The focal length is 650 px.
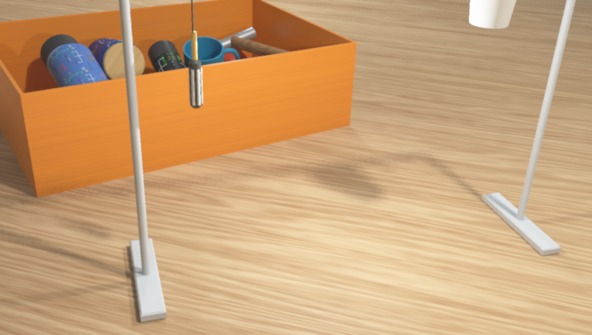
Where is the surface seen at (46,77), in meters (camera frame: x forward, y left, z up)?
(1.335, 0.510, 0.185)

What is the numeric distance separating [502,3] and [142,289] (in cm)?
55.1

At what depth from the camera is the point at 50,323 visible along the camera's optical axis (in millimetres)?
763

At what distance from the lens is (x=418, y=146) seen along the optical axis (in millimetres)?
1227

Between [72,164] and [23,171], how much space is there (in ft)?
0.398

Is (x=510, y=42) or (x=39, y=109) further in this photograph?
(x=510, y=42)

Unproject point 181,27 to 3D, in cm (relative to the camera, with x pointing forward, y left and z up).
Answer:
(144.9, 25.5, 31.1)

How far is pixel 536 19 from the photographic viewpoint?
211.4 cm

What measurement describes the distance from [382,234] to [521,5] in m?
1.608

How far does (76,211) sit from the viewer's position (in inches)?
38.55

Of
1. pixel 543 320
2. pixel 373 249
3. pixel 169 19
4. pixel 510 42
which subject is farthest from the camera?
pixel 510 42

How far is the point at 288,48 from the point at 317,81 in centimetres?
24.4

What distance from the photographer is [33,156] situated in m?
0.979

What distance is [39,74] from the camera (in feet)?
4.347

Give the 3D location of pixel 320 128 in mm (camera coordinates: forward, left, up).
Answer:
(1264, -47, 75)

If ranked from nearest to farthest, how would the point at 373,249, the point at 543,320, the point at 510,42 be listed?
the point at 543,320 < the point at 373,249 < the point at 510,42

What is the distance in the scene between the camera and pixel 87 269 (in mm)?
856

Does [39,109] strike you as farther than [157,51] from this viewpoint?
No

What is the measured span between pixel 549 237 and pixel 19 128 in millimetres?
815

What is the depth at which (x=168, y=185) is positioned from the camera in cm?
105.9

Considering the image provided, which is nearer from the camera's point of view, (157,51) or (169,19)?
(157,51)

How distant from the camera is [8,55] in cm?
127.8

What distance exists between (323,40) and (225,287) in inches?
25.16
